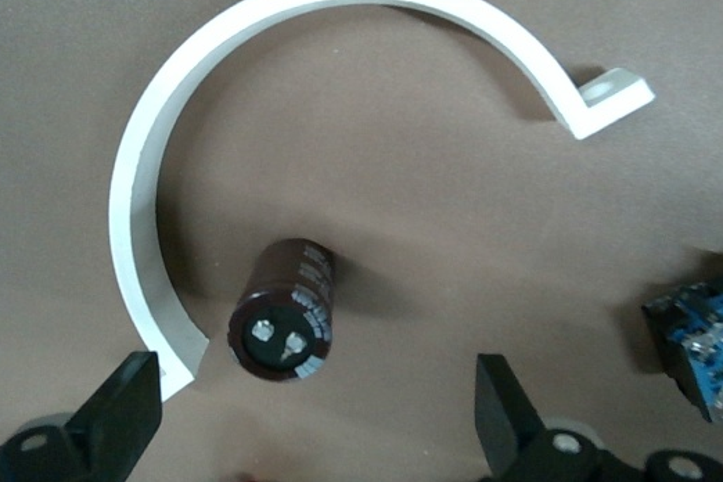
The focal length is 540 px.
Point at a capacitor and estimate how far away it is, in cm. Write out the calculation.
Location: (281, 320)
Edge pixels: (236, 308), (330, 310)
Span in pixels = sqrt((330 - 236)^2 + (310 - 308)^2) = 94 px
Actual span: about 2.6 cm
Depth = focal length * actual span / span in pixels = 540 * 2.6 / 94 = 14.9 cm
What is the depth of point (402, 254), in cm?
19.4
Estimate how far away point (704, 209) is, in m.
0.190
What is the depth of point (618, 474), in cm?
10.2
